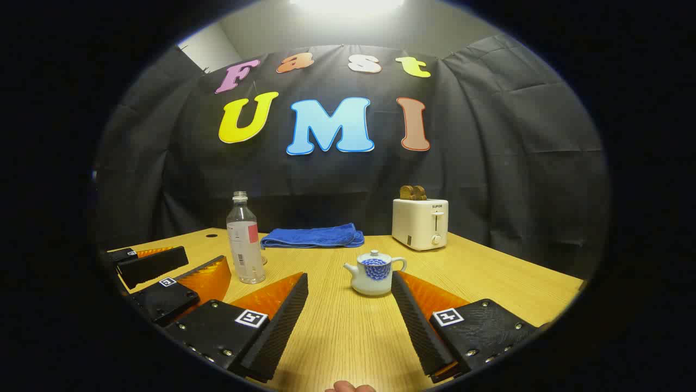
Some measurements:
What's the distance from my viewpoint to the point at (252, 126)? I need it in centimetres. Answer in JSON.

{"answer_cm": 61.1}

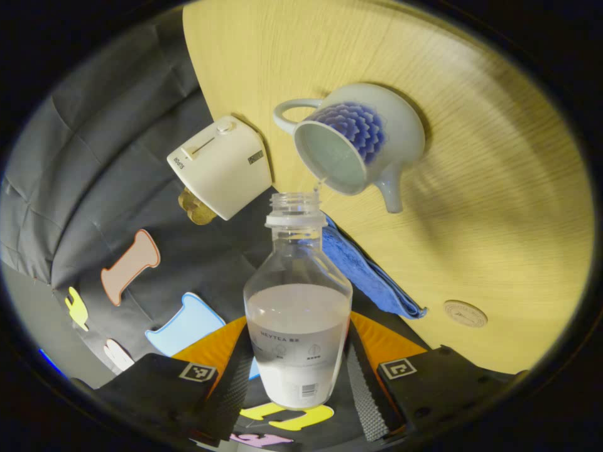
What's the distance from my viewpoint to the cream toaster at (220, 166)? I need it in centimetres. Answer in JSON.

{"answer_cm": 29.9}

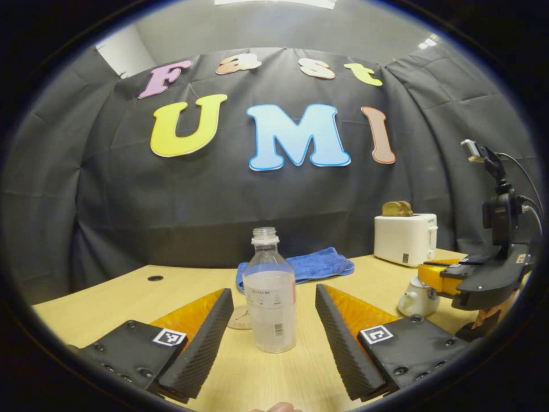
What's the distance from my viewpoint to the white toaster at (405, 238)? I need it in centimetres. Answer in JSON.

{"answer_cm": 43.2}

